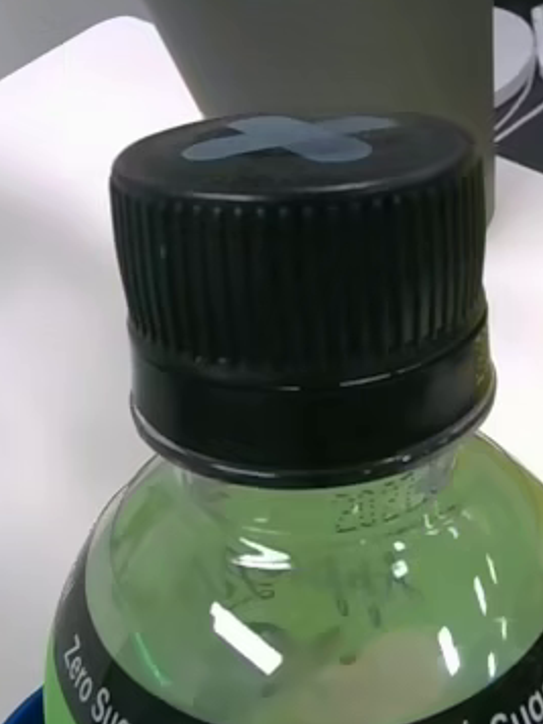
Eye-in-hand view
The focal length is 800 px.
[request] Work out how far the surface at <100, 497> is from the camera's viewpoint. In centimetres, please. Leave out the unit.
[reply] 46.0
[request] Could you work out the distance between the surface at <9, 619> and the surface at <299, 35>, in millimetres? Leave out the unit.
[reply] 322
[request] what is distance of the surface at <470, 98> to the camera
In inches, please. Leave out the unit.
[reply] 17.0
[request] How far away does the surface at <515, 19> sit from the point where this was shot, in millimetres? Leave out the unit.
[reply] 2049
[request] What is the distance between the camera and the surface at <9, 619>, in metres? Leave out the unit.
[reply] 0.420
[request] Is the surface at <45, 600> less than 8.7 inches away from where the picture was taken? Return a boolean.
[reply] False
